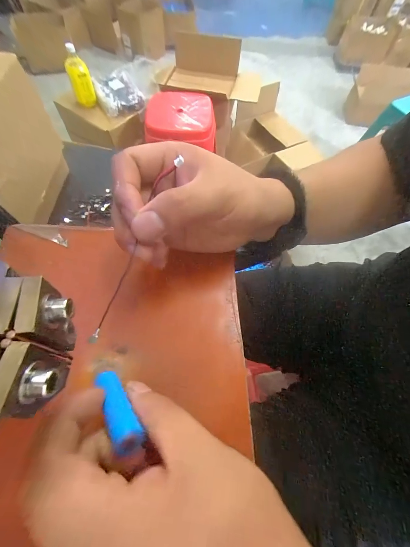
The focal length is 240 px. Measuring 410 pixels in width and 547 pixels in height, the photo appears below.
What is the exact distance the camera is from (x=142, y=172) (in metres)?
0.16

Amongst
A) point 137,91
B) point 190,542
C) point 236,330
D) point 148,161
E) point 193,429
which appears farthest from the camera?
point 137,91

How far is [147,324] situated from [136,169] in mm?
116

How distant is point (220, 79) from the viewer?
121.9cm

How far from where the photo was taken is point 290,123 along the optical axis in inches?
57.06

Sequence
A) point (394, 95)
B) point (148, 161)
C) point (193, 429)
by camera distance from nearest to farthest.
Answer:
point (193, 429)
point (148, 161)
point (394, 95)

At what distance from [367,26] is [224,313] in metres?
2.71

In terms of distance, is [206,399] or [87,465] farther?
[206,399]

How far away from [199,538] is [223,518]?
1.3 centimetres

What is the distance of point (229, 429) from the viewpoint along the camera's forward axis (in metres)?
0.17

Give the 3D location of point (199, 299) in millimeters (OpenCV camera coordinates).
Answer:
(-5, 23, 216)

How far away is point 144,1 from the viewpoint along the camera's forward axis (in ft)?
4.88

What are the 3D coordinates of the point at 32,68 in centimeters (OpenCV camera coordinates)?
(-128.8, -152.9, 181.5)

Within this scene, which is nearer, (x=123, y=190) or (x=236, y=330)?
(x=123, y=190)

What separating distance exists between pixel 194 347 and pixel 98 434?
9.5cm

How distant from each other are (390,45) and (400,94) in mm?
393

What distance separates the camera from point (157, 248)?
151 mm

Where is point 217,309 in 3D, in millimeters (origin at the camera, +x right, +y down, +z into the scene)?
(11, 32, 217)

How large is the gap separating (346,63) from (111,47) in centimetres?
180.0

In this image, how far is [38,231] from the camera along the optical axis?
8.53 inches

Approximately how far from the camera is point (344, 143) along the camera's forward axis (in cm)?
159.3

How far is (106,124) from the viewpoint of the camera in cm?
101.6

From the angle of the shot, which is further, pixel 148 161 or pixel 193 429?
pixel 148 161
